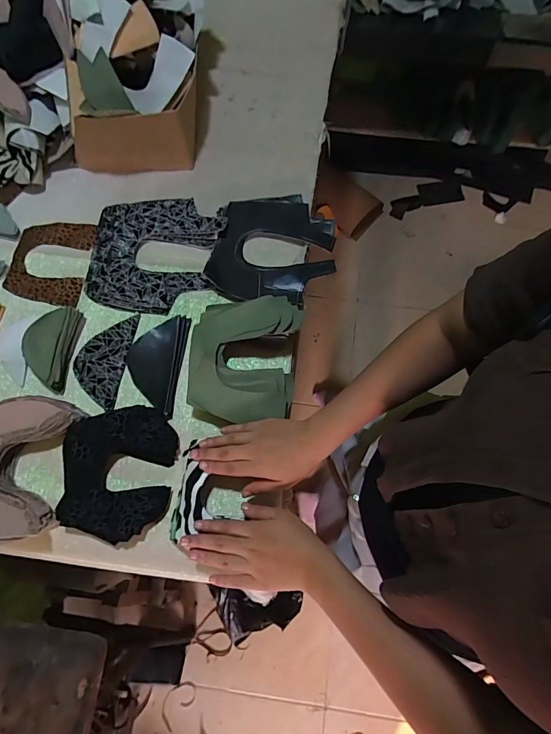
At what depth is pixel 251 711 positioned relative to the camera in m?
1.03

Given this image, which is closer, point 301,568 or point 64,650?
point 301,568

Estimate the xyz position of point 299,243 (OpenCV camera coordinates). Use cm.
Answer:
(3.8, -19.6, 63.1)

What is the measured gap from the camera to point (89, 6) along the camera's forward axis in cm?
56.7

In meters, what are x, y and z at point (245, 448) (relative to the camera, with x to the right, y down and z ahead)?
(-0.037, 0.099, 0.484)

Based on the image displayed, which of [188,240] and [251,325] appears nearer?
[251,325]

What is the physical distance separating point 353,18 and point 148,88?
25.69 inches

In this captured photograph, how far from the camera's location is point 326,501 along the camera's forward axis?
1078 millimetres

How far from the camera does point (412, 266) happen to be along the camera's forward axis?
141.1 cm

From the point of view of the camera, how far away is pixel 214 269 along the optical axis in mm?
611

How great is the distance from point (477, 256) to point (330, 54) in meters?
0.94

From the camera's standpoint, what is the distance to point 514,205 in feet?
4.85

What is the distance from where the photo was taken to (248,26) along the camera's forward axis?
2.654 feet

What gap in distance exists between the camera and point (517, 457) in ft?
0.74

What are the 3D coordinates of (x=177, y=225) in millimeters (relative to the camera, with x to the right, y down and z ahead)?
(-156, -226, 634)

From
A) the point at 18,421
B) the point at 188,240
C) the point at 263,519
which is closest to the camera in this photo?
the point at 263,519

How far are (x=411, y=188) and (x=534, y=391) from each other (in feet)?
4.92

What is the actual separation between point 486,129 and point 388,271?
0.51 m

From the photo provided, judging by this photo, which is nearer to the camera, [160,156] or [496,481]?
[496,481]

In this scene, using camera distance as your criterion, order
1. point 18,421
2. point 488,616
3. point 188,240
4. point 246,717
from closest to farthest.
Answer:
point 488,616
point 18,421
point 188,240
point 246,717

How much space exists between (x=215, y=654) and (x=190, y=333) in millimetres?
942

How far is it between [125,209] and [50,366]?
0.910 feet

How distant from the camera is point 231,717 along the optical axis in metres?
1.02
